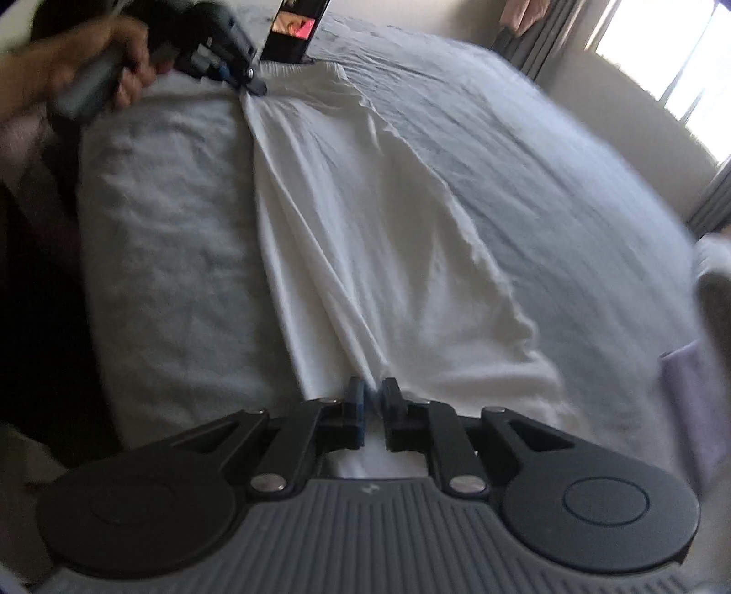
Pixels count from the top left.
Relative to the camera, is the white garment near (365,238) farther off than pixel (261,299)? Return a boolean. true
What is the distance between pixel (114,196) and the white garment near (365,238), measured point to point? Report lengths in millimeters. About 178 millimeters, straight-line.
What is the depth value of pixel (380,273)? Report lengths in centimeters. Depth: 19 centimeters.
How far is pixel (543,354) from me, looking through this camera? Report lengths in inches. Close to 9 inches.
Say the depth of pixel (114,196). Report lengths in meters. Looks like 0.18 meters.
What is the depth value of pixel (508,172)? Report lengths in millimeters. Roughly 400 millimeters from the viewpoint.
